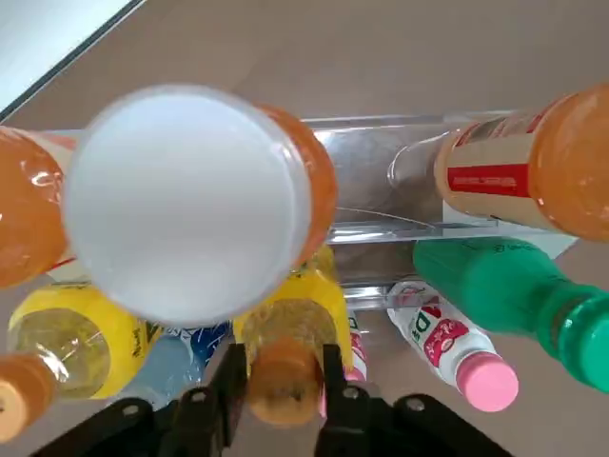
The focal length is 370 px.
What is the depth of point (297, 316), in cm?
17.0
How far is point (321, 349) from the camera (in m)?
0.153
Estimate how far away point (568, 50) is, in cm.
42.0
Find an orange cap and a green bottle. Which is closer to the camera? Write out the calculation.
Orange cap: pixel (26, 380), depth ≈ 14.4 cm
Green bottle: pixel (501, 281), depth ≈ 22.2 cm
Compare the depths: 14.4 < 22.2
Closer: orange cap
